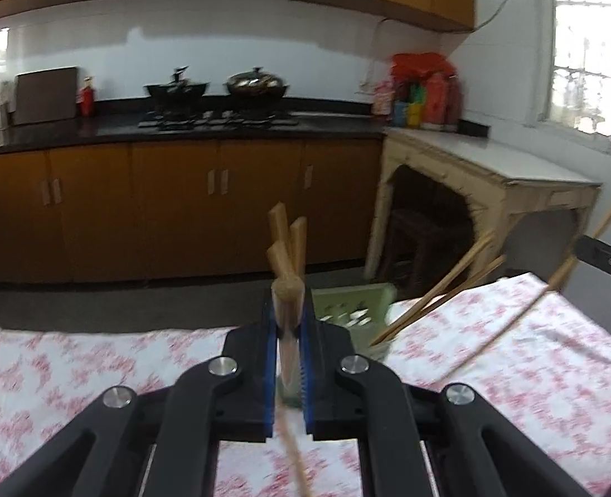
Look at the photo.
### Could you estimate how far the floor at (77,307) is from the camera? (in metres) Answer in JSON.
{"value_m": 1.34}

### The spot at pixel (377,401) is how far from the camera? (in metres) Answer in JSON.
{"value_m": 0.07}

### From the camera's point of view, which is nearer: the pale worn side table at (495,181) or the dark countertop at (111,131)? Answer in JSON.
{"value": "pale worn side table"}

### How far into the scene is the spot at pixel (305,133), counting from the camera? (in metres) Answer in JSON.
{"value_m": 1.46}

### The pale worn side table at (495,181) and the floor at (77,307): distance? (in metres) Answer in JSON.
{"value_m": 1.78}

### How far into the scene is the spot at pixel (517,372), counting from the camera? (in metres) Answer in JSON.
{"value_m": 0.47}

